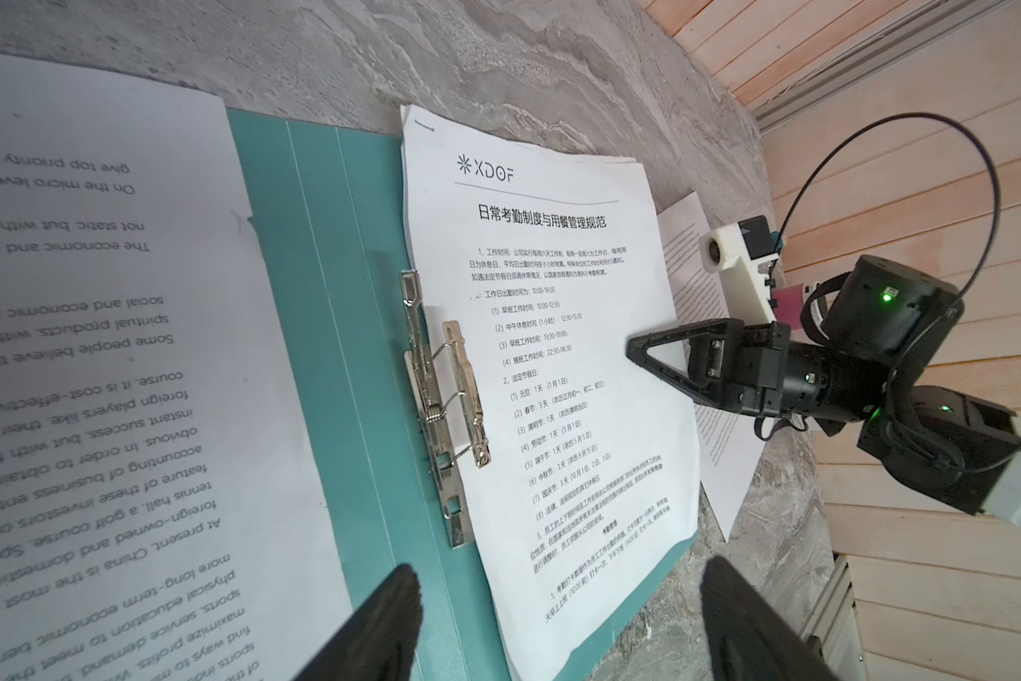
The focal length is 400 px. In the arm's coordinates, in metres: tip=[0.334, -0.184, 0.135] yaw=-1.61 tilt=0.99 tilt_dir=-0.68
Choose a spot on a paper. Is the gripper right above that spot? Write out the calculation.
Paper: pixel (172, 586)
Where the gripper would land: (372, 532)
Offset right in the image ≈ -0.065 m
Offset up in the image ≈ -0.011 m
Image right, in the arm's axes = (cos(yaw), sin(yaw)) = (cos(-1.61), sin(-1.61)) = (-0.039, -0.999)
Image up, in the arm's axes = (-sin(yaw), cos(yaw)) = (0.999, -0.039)
Move = offset right × image right + offset up × image up = -0.065 × (-0.039, -0.999) + (-0.011) × (0.999, -0.039) = (-0.008, 0.065) m
Goal = tip + move = (0.334, -0.184) + (-0.008, 0.065) = (0.326, -0.119) m
Length of the move = √((-0.008)² + 0.065²) = 0.065 m
Lined up (within 0.02 m)? 0.065 ≥ 0.02, so no
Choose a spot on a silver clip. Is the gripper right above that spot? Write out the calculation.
Silver clip: pixel (418, 358)
Where the gripper would land: (372, 532)
Offset right in the image ≈ 0.010 m
Offset up in the image ≈ 0.075 m
Image right, in the arm's axes = (cos(yaw), sin(yaw)) = (cos(-1.61), sin(-1.61)) = (-0.039, -0.999)
Image up, in the arm's axes = (-sin(yaw), cos(yaw)) = (0.999, -0.039)
Move = offset right × image right + offset up × image up = 0.010 × (-0.039, -0.999) + 0.075 × (0.999, -0.039) = (0.075, -0.013) m
Goal = tip + move = (0.334, -0.184) + (0.075, -0.013) = (0.409, -0.197) m
Length of the move = √(0.075² + (-0.013)²) = 0.076 m
Lined up (within 0.02 m)? 0.076 ≥ 0.02, so no
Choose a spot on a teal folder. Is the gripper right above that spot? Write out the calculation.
Teal folder: pixel (323, 174)
Where the gripper would land: (372, 532)
Offset right in the image ≈ -0.042 m
Offset up in the image ≈ 0.150 m
Image right, in the arm's axes = (cos(yaw), sin(yaw)) = (cos(-1.61), sin(-1.61)) = (-0.039, -0.999)
Image up, in the arm's axes = (-sin(yaw), cos(yaw)) = (0.999, -0.039)
Move = offset right × image right + offset up × image up = -0.042 × (-0.039, -0.999) + 0.150 × (0.999, -0.039) = (0.151, 0.036) m
Goal = tip + move = (0.334, -0.184) + (0.151, 0.036) = (0.485, -0.148) m
Length of the move = √(0.151² + 0.036²) = 0.155 m
Lined up (within 0.02 m)? 0.155 ≥ 0.02, so no
